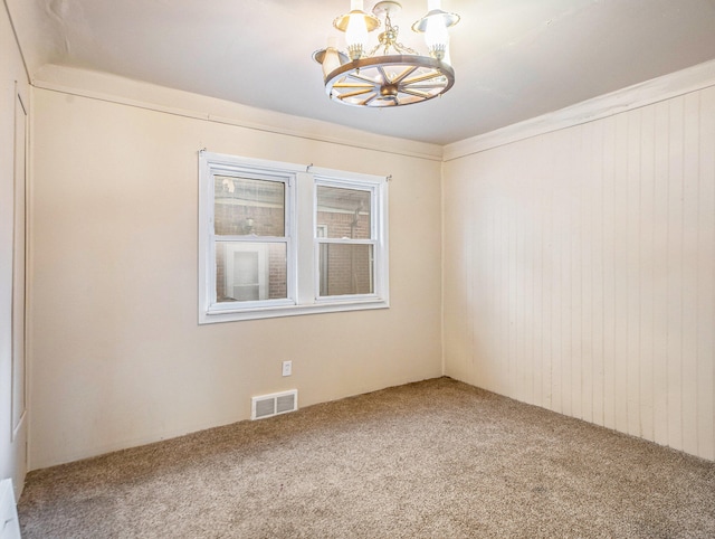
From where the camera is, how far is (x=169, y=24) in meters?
2.03

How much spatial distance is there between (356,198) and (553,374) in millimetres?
2305

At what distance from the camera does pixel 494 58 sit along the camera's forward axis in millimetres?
2363

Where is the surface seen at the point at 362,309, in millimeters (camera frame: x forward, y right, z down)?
(3754, 47, 368)

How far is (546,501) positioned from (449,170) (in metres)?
3.10

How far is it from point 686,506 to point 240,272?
3071mm

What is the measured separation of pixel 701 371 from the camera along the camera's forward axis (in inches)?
98.7

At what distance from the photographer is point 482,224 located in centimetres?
389

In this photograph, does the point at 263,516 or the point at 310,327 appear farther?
the point at 310,327

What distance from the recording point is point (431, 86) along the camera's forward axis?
190cm

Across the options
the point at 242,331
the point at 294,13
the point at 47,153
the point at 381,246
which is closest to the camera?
the point at 294,13

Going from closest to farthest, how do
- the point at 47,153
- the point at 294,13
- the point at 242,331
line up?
the point at 294,13 → the point at 47,153 → the point at 242,331

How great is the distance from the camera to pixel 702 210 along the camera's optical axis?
249 cm

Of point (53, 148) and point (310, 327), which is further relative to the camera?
point (310, 327)

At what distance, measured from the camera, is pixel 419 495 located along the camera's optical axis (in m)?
2.12

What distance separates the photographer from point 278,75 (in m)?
2.59

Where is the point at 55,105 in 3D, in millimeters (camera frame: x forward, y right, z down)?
(2463, -1842, -998)

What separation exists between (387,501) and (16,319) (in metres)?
2.13

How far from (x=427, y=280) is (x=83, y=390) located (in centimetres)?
303

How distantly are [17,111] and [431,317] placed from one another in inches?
140

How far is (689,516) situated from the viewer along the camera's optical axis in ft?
6.37

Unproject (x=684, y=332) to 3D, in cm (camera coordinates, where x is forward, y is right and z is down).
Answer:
(257, 208, 40)

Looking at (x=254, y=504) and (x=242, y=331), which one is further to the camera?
(x=242, y=331)
